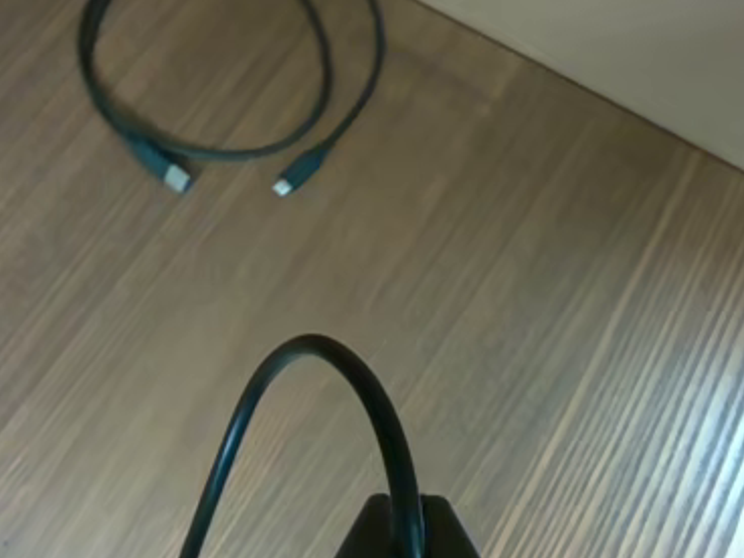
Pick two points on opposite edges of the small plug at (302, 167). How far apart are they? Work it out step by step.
Real span ~ 3.8 cm
Edges: (276, 194), (322, 148)
Span in the image = sqrt((322 - 276)**2 + (194 - 148)**2) = 65 px
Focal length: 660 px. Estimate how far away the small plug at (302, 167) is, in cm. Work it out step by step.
Distance = focal length * real span / span in the image = 660 * 3.8 / 65 = 38.6 cm
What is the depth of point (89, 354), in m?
0.361
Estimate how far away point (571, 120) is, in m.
0.398
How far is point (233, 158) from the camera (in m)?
0.387
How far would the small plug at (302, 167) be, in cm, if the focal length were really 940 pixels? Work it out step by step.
Distance = focal length * real span / span in the image = 940 * 3.8 / 65 = 55.0 cm
